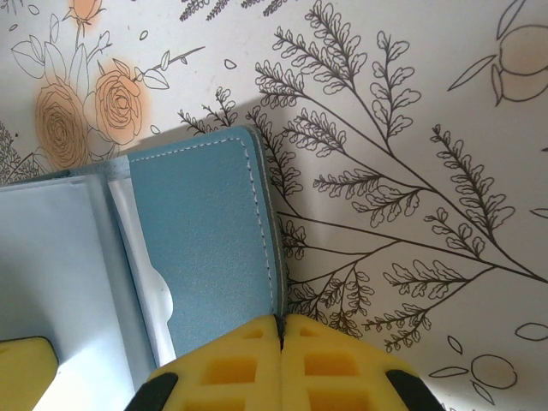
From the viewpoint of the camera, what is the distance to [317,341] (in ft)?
0.246

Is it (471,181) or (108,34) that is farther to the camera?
(108,34)

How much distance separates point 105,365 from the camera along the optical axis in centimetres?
13.3

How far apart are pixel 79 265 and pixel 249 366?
0.303ft

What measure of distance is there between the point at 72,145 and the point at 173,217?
6.7 cm

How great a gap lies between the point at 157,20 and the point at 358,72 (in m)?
0.067

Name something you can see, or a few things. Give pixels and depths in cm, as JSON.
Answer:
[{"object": "card holder", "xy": [206, 241], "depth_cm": 10.5}]

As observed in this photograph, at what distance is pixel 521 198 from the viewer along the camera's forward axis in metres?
0.067

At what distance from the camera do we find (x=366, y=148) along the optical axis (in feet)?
0.263

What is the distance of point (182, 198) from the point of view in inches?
4.20

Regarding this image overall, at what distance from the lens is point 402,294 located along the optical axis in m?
0.084

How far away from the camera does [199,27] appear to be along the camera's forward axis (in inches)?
3.77

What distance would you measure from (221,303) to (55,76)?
0.378ft

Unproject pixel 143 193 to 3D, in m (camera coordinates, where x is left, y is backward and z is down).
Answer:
(0.047, -0.117, -0.004)

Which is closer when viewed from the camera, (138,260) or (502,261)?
(502,261)

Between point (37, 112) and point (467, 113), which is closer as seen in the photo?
point (467, 113)

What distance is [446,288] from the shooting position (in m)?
0.078

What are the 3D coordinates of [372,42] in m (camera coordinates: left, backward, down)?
(-0.021, -0.074, -0.036)
